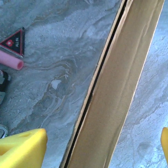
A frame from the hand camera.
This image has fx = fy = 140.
What tool-frame translation puts the tip on the box at [117, 91]? Reply in plain English.
The move is 13 mm right, 11 mm up and 43 mm forward.

What is the fingertip distance to the pink tube at [5, 60]? Reply in plain English.
The pink tube at [5, 60] is 277 mm away.

